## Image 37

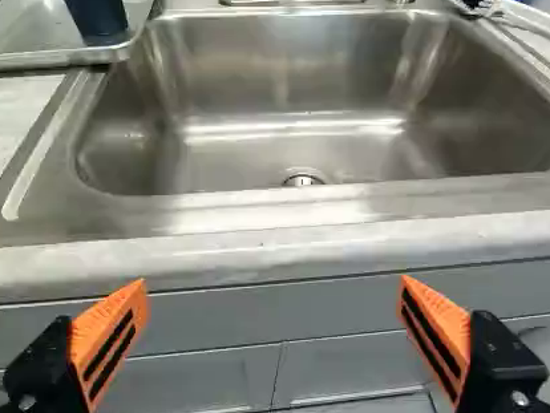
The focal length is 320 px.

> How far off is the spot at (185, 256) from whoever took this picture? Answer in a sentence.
The distance from the camera to the spot at (185, 256) comes out to 9.0 in.
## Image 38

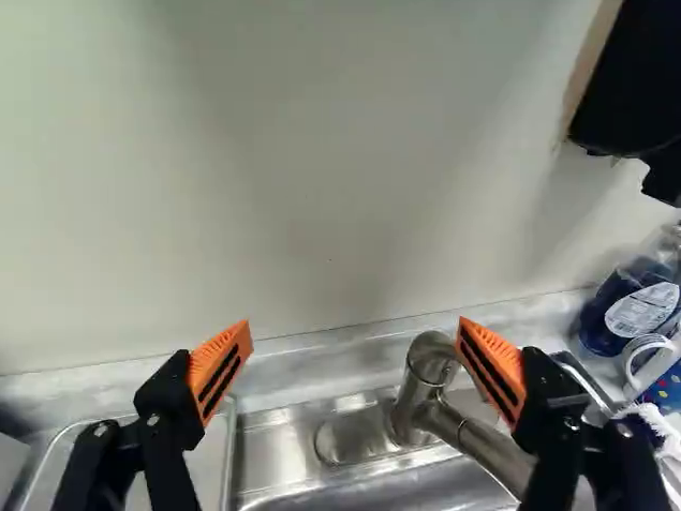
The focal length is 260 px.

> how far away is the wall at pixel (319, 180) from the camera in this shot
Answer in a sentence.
Along the camera's viewing axis, the wall at pixel (319, 180) is 8.9 in out.
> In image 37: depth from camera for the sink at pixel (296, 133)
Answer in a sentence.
Measured from the camera, the sink at pixel (296, 133) is 25.8 in away.
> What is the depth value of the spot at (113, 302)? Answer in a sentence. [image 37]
From the lens, the spot at (113, 302) is about 5.9 in away.
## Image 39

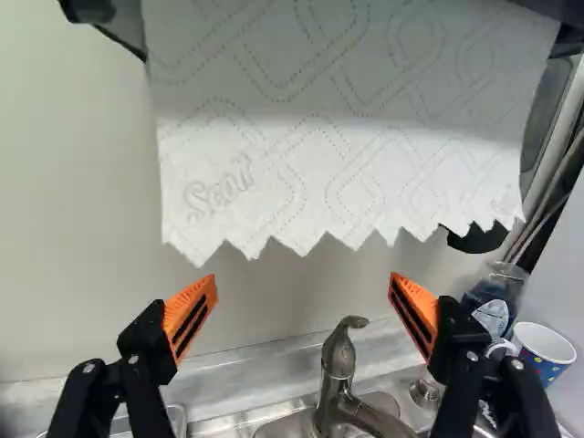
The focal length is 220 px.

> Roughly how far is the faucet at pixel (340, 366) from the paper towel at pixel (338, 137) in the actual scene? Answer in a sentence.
The faucet at pixel (340, 366) and the paper towel at pixel (338, 137) are 11.8 in apart.
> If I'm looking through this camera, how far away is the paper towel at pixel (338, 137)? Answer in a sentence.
The distance from the camera to the paper towel at pixel (338, 137) is 4.0 in.
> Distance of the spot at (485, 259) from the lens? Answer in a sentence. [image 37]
The spot at (485, 259) lies at roughly 10.4 in from the camera.
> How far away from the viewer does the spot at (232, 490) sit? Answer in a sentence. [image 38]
Along the camera's viewing axis, the spot at (232, 490) is 11.8 in out.
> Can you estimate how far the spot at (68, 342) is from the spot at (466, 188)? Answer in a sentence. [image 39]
The spot at (466, 188) and the spot at (68, 342) sit about 20.1 in from each other.
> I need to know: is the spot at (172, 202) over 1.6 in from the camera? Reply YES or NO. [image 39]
YES.
